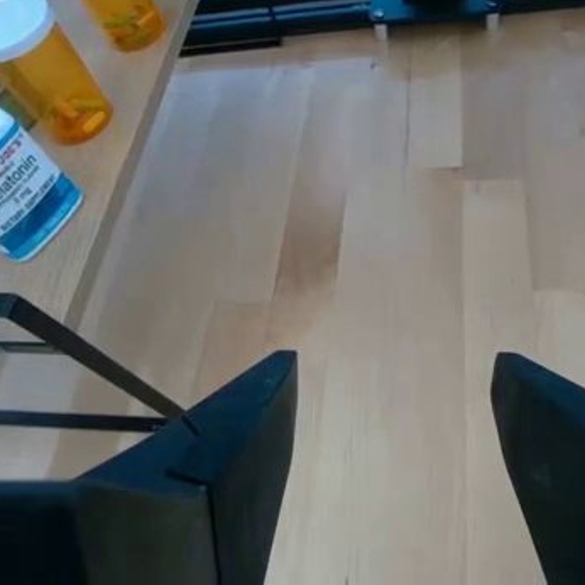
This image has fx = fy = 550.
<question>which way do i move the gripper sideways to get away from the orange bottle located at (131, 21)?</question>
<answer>right</answer>
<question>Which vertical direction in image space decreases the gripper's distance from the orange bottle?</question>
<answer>up</answer>
